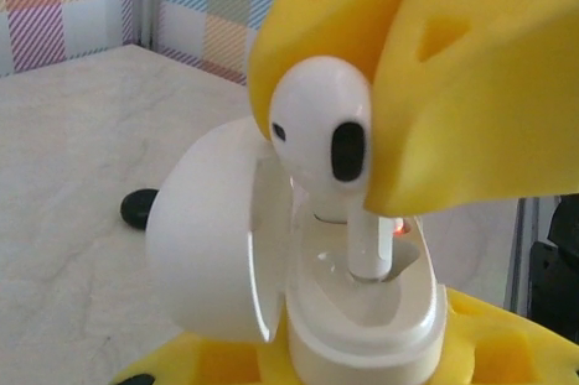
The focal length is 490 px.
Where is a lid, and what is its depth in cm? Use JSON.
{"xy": [218, 229], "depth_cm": 5.5}
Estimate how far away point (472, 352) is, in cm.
6.5
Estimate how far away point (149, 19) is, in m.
0.902
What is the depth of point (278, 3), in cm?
5.7
